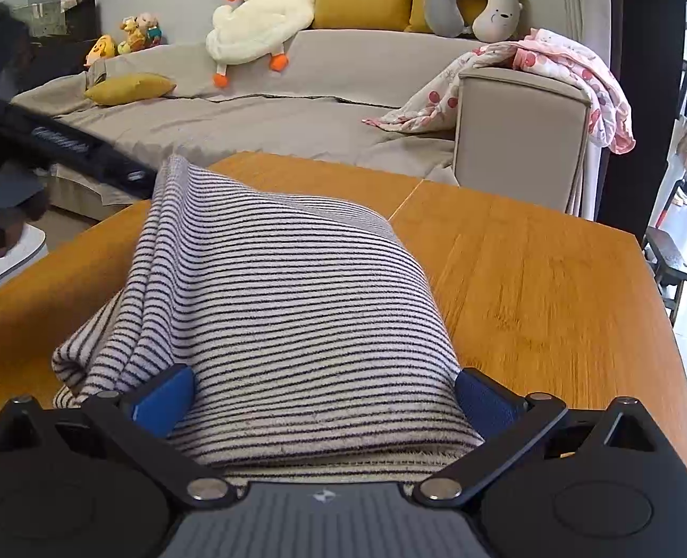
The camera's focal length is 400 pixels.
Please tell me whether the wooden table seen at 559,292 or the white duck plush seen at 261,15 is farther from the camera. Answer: The white duck plush is the more distant one.
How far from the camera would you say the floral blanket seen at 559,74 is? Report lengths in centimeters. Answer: 60.8 centimeters.
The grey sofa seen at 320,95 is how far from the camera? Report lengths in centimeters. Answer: 134.4 centimeters.
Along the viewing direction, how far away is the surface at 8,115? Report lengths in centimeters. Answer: Estimated at 14.4 centimeters.
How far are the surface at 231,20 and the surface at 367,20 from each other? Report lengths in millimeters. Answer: Close to 611 millimeters.
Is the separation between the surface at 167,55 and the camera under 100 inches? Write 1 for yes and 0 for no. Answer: 1
